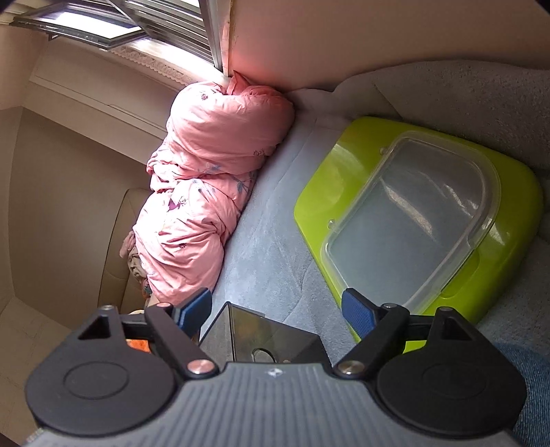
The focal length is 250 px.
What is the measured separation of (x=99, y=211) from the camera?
1.942 metres

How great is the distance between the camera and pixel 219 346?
248 millimetres

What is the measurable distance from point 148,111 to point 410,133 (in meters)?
1.636

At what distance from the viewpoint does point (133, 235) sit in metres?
1.749

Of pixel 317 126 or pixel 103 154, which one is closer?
pixel 317 126

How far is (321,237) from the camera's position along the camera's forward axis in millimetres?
354

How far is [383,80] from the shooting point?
26.1 centimetres

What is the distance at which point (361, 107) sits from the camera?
36.4 cm

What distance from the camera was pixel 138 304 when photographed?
91.59 inches

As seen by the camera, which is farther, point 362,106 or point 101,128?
point 101,128

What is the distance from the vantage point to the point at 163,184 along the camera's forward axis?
920mm

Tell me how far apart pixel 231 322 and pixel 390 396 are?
0.761ft

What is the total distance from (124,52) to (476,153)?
59.06 inches

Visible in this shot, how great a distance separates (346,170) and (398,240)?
0.528 ft

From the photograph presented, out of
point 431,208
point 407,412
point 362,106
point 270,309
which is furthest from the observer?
point 270,309

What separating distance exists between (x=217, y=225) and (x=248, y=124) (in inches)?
13.27

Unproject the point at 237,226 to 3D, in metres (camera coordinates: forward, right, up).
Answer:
(0.902, -0.136, 0.023)

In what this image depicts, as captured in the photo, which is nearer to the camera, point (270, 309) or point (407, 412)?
point (407, 412)

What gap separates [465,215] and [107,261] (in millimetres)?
2652

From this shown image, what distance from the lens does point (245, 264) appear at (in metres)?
0.682

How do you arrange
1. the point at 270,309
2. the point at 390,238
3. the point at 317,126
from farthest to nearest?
1. the point at 317,126
2. the point at 270,309
3. the point at 390,238

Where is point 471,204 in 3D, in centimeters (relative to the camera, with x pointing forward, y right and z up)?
(17.3, 16.8, 2.4)

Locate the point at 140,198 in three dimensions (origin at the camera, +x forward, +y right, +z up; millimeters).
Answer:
(1886, -1112, 275)
